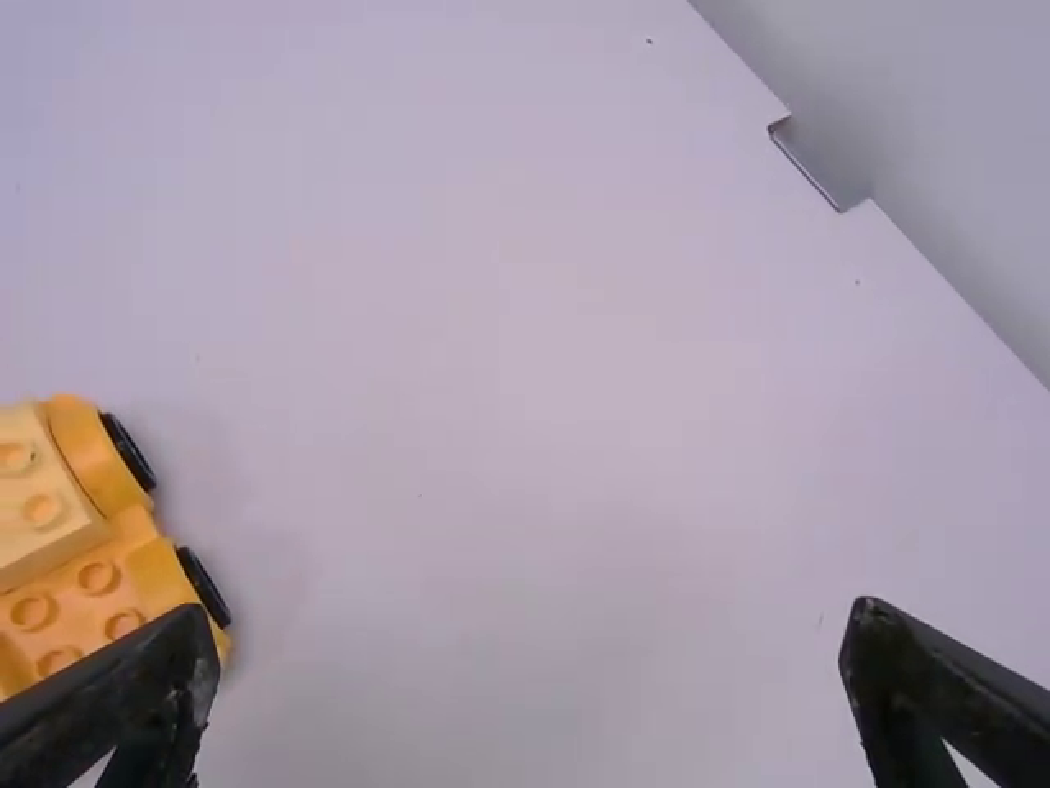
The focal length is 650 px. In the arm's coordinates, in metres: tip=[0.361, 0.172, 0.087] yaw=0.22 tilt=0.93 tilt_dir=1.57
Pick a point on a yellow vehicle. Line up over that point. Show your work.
Yellow vehicle: pixel (64, 536)
Going straight down, the gripper lands at: (426, 676)
Gap right in the image: about -0.098 m
Gap up in the image: about 0.030 m
Image right, in the arm's axes = (cos(yaw), sin(yaw)) = (cos(0.22), sin(0.22)) = (0.976, 0.218)
Image up, in the arm's axes = (-sin(yaw), cos(yaw)) = (-0.218, 0.976)
Move = gap right * image right + gap up * image up = -0.098 * (0.976, 0.218) + 0.030 * (-0.218, 0.976) = (-0.102, 0.008) m
New position = tip + move = (0.361, 0.172) + (-0.102, 0.008) = (0.259, 0.180) m
Length of the move = sqrt((-0.102)^2 + 0.008^2) = 0.102 m
Lined up before moving (within 0.02 m)? 0.102 >= 0.02, so no
